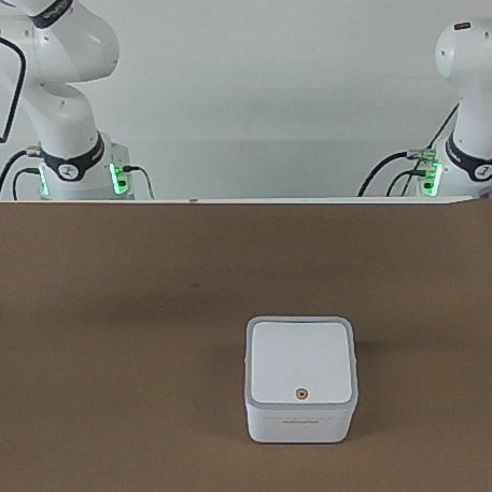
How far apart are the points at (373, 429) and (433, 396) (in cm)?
11.2
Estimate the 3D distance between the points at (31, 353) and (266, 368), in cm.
40.2
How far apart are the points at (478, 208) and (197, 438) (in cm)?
68.5
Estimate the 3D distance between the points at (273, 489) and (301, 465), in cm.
5.3
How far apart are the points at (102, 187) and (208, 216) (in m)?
0.28
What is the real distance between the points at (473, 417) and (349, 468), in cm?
20.8
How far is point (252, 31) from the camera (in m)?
1.64
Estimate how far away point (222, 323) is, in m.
1.07
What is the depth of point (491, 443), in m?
0.96
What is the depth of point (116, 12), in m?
1.58
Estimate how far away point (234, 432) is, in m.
0.96
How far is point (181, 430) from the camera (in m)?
0.96
